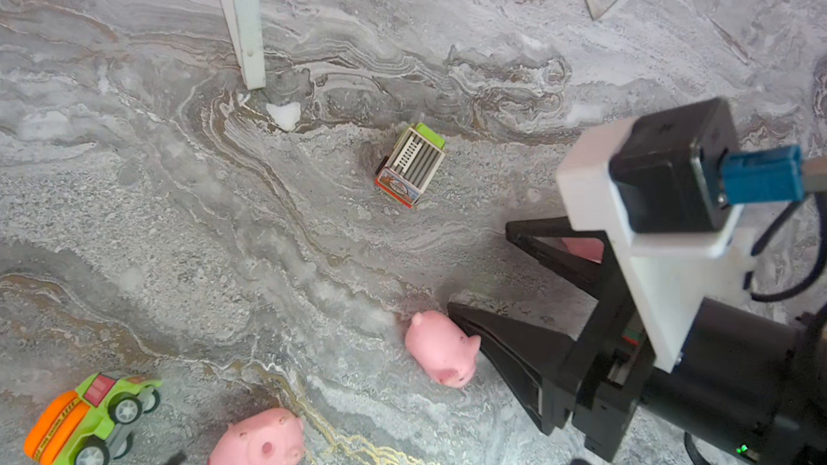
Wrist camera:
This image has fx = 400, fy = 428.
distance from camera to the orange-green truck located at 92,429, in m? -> It's about 0.177m away.
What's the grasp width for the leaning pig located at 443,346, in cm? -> About 3.1cm, judging by the image.
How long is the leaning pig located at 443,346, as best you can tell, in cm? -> 4.4cm or so.
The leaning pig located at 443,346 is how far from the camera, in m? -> 0.222m.
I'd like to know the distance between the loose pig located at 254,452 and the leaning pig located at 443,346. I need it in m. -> Around 0.108m.
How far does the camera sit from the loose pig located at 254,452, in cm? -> Somewhere near 19.0cm.
